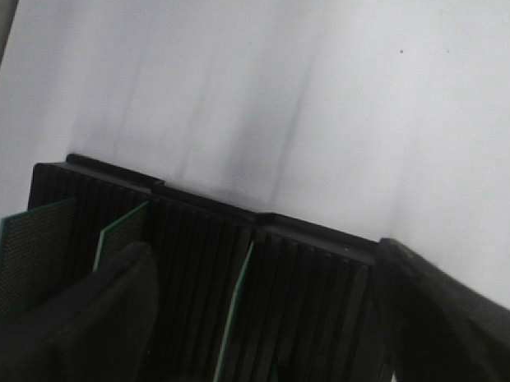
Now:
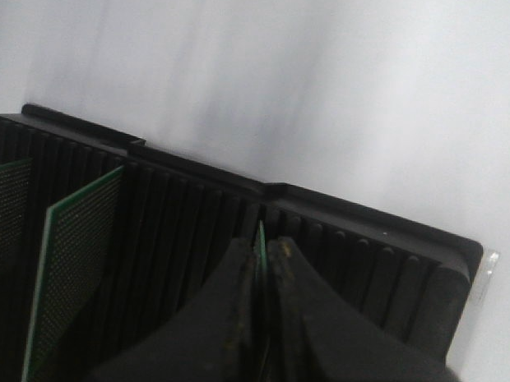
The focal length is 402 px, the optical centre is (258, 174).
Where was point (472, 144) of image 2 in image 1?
[414, 181]
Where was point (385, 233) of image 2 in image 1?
[346, 249]
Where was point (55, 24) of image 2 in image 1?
[95, 91]
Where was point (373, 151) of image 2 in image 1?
[341, 187]
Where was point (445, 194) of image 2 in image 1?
[395, 219]
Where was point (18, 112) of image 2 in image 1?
[63, 160]
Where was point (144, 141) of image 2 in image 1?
[164, 182]
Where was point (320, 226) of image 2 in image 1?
[296, 244]
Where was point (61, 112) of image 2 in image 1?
[98, 159]
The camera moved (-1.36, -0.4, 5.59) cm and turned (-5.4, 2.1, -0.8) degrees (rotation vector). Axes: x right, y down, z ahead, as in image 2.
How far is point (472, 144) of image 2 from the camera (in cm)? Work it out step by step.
Same point in image 1: (414, 181)
Lens distortion: small
With the camera's turn undone = (414, 181) rotated by (5.4, -2.1, 0.8) degrees = (398, 145)
Shift in x = 398 - 472 = -74 px
Pixels from centre = 398 - 258 = 140 px
Depth = (focal length * move right - pixels from centre * move ahead) / shift = (402 * (-1.36) - 140 * 5.59) / (-74) = (-546.72 - 782.6) / (-74) = -1329.32 / (-74) = 18.0 cm
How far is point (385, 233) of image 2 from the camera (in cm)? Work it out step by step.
Same point in image 1: (346, 249)
Lens distortion: small
With the camera's turn undone = (346, 249) rotated by (5.4, -2.1, 0.8) degrees = (329, 211)
Shift in x = 329 - 385 = -56 px
Pixels from centre = 329 - 258 = 71 px
Depth = (focal length * move right - pixels from centre * move ahead) / shift = (402 * (-1.36) - 71 * 5.59) / (-56) = (-546.72 - 396.89) / (-56) = -943.61 / (-56) = 16.9 cm
